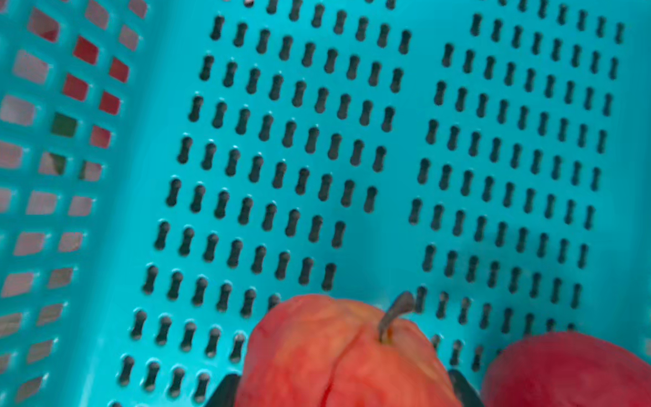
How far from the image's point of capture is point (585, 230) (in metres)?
0.15

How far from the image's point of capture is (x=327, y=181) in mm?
148

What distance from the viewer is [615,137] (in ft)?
0.48

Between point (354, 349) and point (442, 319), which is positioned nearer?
point (354, 349)

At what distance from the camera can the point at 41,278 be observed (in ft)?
0.41

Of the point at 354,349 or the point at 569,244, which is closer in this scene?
the point at 354,349

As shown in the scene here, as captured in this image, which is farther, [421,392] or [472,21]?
[472,21]

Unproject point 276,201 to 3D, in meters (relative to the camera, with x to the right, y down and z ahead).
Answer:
(-0.019, -0.001, 0.146)

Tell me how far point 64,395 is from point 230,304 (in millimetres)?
64

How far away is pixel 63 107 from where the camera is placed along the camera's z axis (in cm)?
11.4

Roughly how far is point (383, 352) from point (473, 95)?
0.11 meters

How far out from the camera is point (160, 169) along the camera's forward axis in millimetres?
145

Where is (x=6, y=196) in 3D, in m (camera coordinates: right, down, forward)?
(-0.092, -0.003, 0.114)

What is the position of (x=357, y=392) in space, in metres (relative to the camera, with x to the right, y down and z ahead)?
(0.006, 0.031, 0.069)

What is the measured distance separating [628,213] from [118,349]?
8.13 inches

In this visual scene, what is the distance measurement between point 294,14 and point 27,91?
92mm

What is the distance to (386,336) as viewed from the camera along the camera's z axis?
7.8 cm

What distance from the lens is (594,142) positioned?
0.15m

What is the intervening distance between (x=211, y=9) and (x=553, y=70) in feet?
0.47

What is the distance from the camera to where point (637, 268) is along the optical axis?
5.74 inches

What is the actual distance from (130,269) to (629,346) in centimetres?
19.6
